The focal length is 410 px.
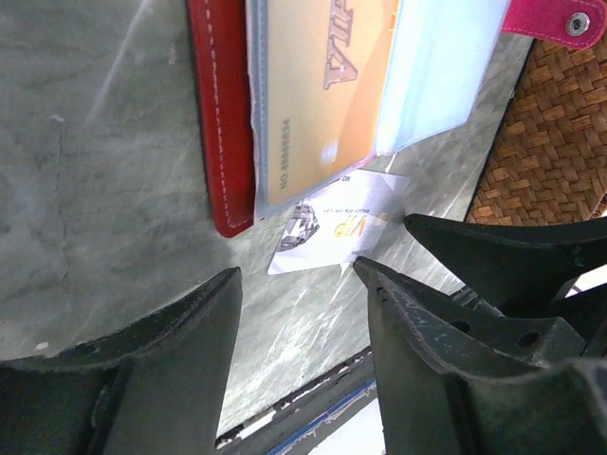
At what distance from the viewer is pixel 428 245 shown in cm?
24.6

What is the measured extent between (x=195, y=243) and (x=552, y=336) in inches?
4.85

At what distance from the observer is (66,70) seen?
0.086 metres

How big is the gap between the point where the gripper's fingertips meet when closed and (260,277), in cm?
3.4

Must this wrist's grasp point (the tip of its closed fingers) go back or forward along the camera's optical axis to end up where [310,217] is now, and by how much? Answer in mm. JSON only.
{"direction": "forward", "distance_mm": 30}

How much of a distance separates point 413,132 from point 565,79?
0.428ft

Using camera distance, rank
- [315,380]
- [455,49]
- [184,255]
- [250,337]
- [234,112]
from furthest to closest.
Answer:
[315,380] > [250,337] > [455,49] > [184,255] > [234,112]

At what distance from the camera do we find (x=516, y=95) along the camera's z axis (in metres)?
0.262

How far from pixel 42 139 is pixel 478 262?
0.206 metres

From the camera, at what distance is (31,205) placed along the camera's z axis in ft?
0.315

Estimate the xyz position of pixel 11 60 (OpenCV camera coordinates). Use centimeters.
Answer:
(-5.5, -3.2, 7.9)

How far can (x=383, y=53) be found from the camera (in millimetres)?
137

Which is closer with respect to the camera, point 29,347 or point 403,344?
point 403,344

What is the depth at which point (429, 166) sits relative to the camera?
23.6 centimetres

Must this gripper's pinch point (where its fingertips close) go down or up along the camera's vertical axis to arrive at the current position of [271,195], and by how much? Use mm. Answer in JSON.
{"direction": "up", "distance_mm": 29}

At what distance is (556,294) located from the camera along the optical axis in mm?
195

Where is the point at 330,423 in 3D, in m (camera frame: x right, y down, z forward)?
(0.026, 0.182, 0.378)

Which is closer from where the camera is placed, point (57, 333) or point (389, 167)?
point (57, 333)

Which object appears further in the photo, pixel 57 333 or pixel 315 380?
pixel 315 380

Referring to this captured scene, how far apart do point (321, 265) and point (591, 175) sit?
182 mm

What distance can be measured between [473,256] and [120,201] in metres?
0.182

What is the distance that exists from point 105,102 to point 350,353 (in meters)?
0.277

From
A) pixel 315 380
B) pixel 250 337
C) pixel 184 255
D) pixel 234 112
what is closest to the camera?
pixel 234 112

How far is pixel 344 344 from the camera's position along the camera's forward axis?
0.304 metres

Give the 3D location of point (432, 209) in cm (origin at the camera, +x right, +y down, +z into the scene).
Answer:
(8.8, -1.3, 27.7)

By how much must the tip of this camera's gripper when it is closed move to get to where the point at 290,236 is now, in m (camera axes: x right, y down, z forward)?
(-0.006, -0.015, 0.027)

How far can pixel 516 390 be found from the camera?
0.137 ft
